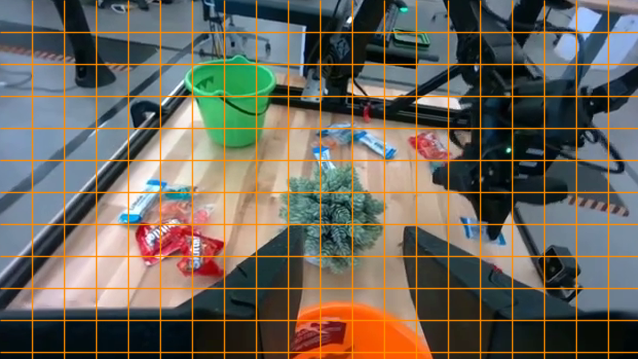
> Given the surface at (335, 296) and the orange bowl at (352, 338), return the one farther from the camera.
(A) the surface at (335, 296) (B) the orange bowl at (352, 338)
(A) the surface at (335, 296)
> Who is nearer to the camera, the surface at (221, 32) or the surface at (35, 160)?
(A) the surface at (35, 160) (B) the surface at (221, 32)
(B) the surface at (221, 32)
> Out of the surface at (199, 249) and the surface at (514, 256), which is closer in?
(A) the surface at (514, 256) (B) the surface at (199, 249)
(B) the surface at (199, 249)
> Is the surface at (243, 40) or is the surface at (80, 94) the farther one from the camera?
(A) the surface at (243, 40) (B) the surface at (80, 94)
(A) the surface at (243, 40)
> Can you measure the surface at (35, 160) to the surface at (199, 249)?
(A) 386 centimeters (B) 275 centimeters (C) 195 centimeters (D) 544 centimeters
(C) 195 centimeters
